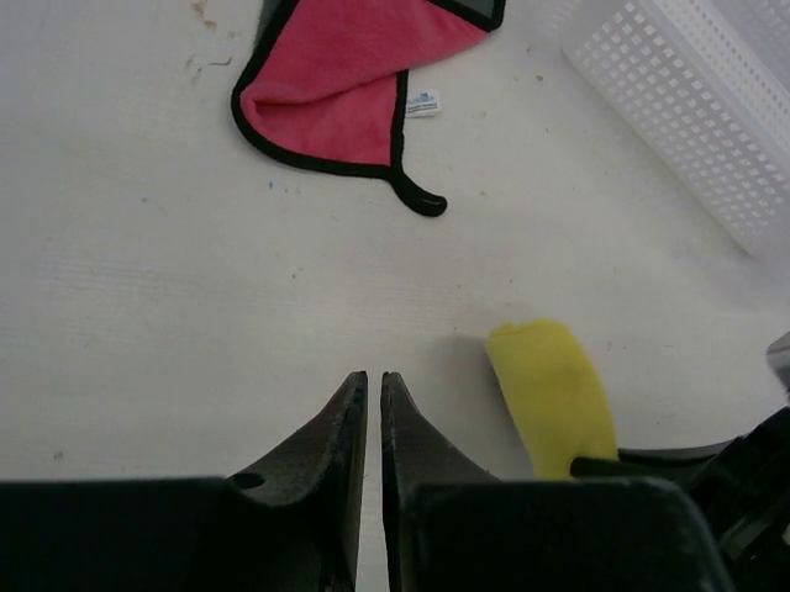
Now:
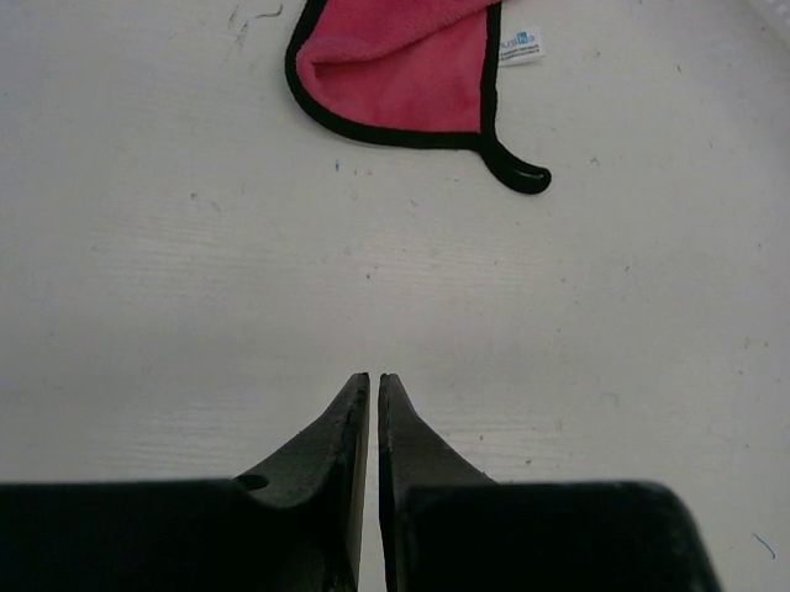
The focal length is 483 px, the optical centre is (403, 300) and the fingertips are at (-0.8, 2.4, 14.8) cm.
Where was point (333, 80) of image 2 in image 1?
[271, 116]
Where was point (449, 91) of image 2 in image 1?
[365, 132]
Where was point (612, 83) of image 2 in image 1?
[496, 136]
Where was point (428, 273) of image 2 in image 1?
[346, 276]
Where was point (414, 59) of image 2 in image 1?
[337, 106]
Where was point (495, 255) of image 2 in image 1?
[402, 264]
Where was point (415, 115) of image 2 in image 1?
[337, 148]
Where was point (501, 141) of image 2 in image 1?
[407, 174]
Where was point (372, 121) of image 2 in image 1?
[301, 150]
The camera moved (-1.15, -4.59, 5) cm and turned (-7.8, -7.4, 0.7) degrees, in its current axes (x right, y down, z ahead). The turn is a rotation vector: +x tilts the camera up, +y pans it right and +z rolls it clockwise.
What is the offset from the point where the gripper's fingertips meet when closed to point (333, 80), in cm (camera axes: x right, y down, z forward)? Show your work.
Match in image 1: (271, 116)
Lens distortion: small
With the camera's turn undone = (271, 116) rotated by (7.8, 7.4, -0.7) degrees = (327, 44)
Disparity in y = 44 - 80 = -36 px
Pixels from centre = 44 - 300 = -256 px
Depth = (focal length * move down - pixels from centre * move ahead) / disparity = (483 * (-4.59) - (-256) * 5) / (-36) = (-2216.97 - (-1280)) / (-36) = -936.97 / (-36) = 26.0 cm
Right of the camera = (x - centre x) * depth / focal length = (333 - 403) * 26.0 / 483 = -3.8 cm
Down from the camera = (y - centre y) * depth / focal length = (80 - 300) * 26.0 / 483 = -11.8 cm
Offset = (right, down, depth) - fingertips = (-3.8, -11.8, 26.0) - (-0.8, 2.4, 14.8) = (-3.0, -14.2, 11.2) cm
Between the fingers? no
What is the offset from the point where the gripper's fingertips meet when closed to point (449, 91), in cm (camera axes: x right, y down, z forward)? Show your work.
Match in image 1: (365, 132)
Lens distortion: small
With the camera's turn undone = (365, 132) rotated by (7.8, 7.4, -0.7) degrees = (425, 55)
Disparity in y = 55 - 91 = -36 px
Pixels from centre = 55 - 300 = -245 px
Depth = (focal length * move down - pixels from centre * move ahead) / disparity = (483 * (-4.59) - (-245) * 5) / (-36) = (-2216.97 - (-1225)) / (-36) = -991.97 / (-36) = 27.6 cm
Right of the camera = (x - centre x) * depth / focal length = (449 - 403) * 27.6 / 483 = 2.6 cm
Down from the camera = (y - centre y) * depth / focal length = (91 - 300) * 27.6 / 483 = -11.9 cm
Offset = (right, down, depth) - fingertips = (2.6, -11.9, 27.6) - (-0.8, 2.4, 14.8) = (3.4, -14.3, 12.8) cm
Between the fingers? no
